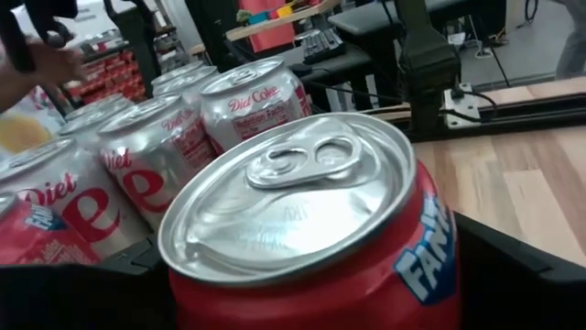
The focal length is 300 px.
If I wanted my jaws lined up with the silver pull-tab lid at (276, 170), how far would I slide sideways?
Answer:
1.6 cm to the left, more or less.
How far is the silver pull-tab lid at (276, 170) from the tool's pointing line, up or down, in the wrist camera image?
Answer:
Target offset 2.5 cm up.
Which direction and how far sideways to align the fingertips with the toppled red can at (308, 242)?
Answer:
For the toppled red can at (308, 242): 0.8 cm to the left.
